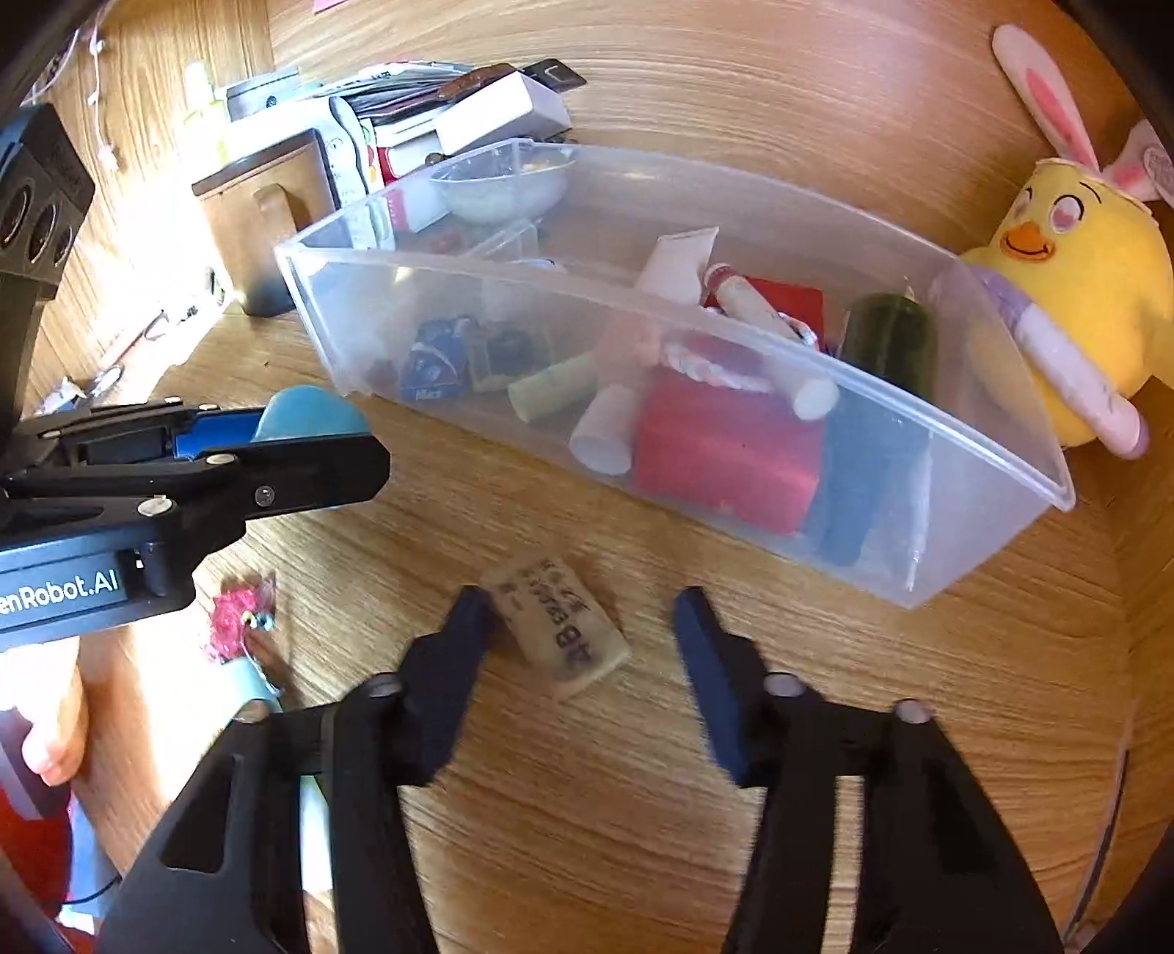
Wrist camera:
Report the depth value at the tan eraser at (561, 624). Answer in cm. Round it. 12 cm
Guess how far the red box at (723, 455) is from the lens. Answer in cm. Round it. 11 cm
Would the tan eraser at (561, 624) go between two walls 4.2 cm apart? yep
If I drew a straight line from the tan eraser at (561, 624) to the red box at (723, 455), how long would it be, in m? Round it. 0.06 m
